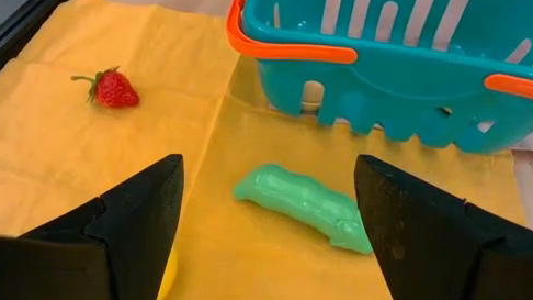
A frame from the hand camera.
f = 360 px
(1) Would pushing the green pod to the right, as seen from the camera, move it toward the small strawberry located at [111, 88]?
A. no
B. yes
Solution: A
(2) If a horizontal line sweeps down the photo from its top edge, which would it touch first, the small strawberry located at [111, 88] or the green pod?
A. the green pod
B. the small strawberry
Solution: B
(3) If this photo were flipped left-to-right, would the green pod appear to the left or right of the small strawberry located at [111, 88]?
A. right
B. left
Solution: B
